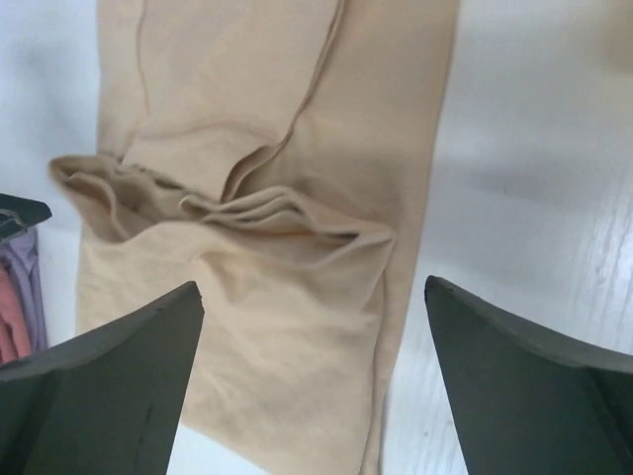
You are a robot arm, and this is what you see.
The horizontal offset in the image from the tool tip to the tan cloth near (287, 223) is 1.4 cm left.
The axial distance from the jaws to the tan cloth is 6.2 cm.
